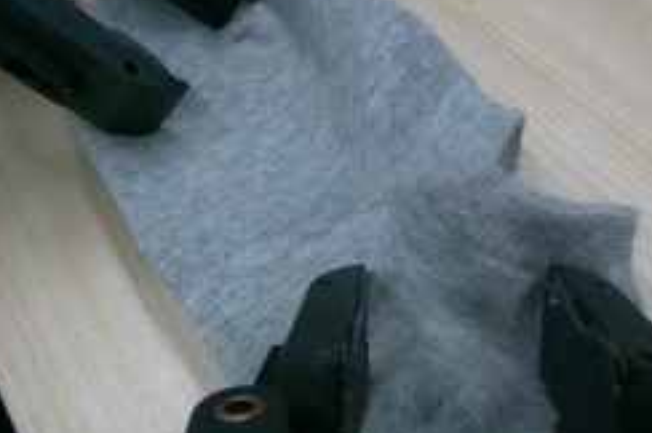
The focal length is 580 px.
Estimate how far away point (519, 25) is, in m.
0.162
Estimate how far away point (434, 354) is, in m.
0.095
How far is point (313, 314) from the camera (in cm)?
7.8
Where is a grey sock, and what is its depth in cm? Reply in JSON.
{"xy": [324, 161], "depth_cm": 12.1}
